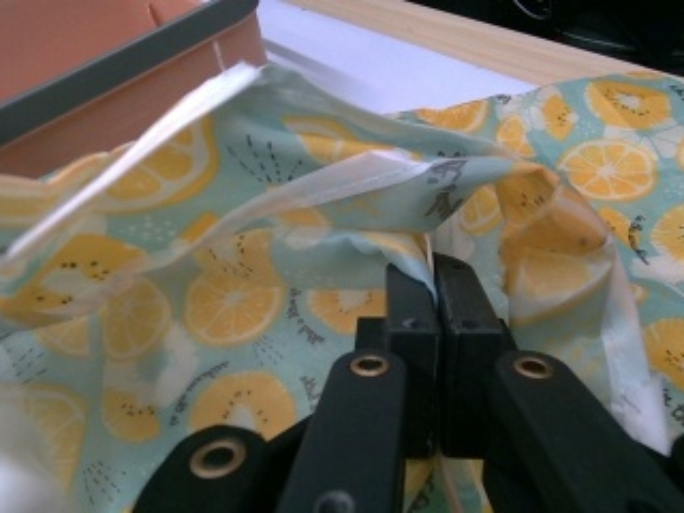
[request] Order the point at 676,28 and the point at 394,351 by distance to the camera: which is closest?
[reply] The point at 394,351 is the nearer one.
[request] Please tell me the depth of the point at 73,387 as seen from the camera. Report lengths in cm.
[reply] 21.2 cm from the camera.
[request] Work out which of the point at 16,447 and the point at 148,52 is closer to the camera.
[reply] Should be the point at 16,447.
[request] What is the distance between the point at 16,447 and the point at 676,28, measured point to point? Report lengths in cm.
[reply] Around 176.9 cm, point to point.
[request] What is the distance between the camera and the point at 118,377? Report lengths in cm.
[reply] Roughly 21.7 cm.
